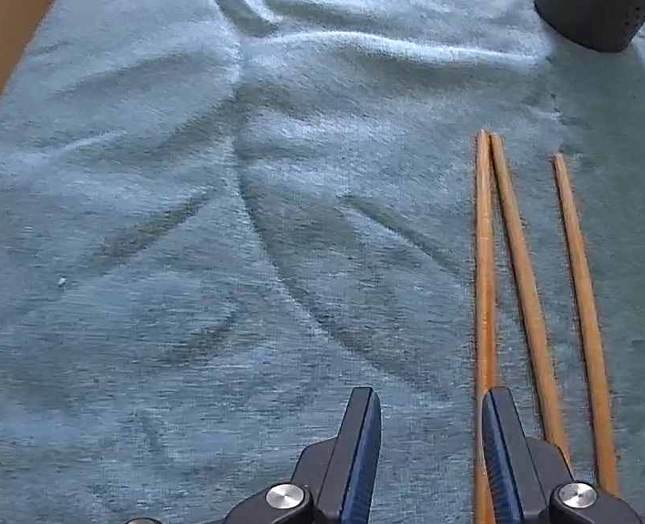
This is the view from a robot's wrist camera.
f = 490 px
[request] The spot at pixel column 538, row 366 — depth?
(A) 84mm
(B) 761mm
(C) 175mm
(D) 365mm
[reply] C
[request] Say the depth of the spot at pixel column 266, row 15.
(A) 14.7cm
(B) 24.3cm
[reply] B
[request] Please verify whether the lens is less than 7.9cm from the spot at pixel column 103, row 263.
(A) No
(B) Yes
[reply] A
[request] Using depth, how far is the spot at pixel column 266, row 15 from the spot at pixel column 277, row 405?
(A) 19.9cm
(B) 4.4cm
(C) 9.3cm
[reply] A
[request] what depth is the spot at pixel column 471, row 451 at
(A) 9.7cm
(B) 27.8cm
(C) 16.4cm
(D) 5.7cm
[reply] C
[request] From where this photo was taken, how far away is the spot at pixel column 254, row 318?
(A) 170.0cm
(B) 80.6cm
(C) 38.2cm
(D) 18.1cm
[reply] D
